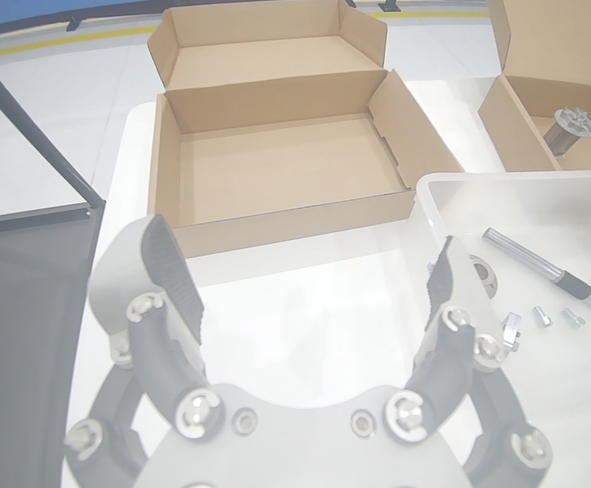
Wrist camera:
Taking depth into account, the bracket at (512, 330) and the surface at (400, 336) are 11 centimetres apart.
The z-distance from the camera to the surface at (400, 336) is 29 centimetres.
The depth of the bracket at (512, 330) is 28 centimetres.
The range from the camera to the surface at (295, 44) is 48 centimetres.
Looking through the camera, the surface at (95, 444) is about 7 centimetres away.
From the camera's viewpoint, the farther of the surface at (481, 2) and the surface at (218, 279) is the surface at (481, 2).
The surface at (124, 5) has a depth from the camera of 151 centimetres.
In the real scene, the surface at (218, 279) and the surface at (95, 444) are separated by 24 centimetres, point to point.
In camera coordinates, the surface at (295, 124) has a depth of 43 centimetres.
